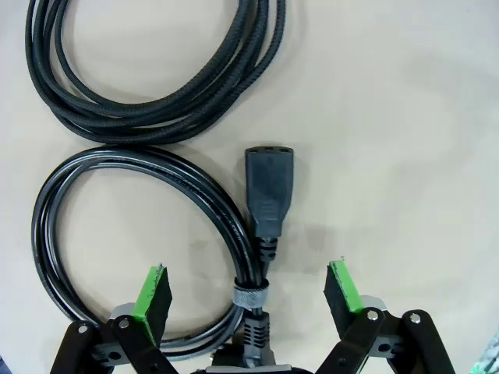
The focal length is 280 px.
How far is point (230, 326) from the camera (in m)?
0.159
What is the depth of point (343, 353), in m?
0.075
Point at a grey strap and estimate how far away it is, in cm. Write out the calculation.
Pixel: (251, 296)
Edge pixels: (233, 296), (266, 298)
Apparent span = sqrt((266 - 233)^2 + (298 - 296)^2) = 33 px
Physical span ≈ 1.8 cm
Depth = focal length * physical span / apparent span = 280 * 1.8 / 33 = 15.3 cm
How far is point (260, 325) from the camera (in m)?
0.145
